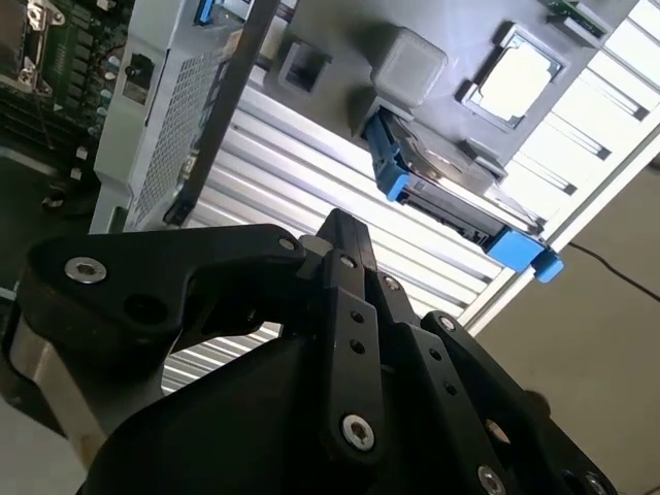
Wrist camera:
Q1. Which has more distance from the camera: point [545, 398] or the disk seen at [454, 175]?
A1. point [545, 398]

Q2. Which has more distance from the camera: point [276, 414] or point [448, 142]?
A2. point [448, 142]

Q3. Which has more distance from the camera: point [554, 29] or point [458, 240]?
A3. point [458, 240]

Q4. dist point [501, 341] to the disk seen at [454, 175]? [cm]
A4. around 154.3cm

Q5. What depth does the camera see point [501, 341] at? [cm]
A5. around 159.1cm

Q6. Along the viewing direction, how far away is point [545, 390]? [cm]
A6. around 173.9cm

